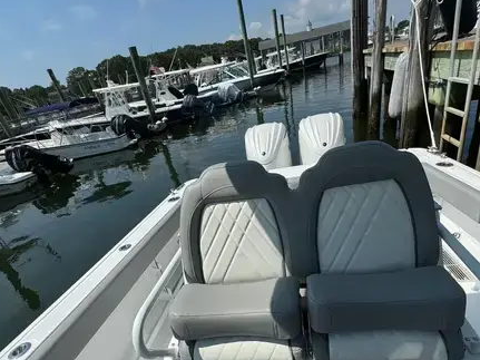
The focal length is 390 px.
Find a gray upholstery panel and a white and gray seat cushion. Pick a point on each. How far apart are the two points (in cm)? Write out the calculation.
Gray upholstery panel: pixel (385, 301), depth ≈ 129.3 cm
White and gray seat cushion: pixel (375, 251), depth ≈ 139.3 cm
Difference in the image plane ≈ 16.3 cm
Depth difference = 139.3 − 129.3 = 10.0 cm
Distance = √(difference in the image plane² + depth difference²) = √(16.3² + 10.0²) = 19.1 cm
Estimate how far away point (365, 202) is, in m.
1.389
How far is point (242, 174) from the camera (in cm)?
140.7
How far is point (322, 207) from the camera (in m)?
1.407
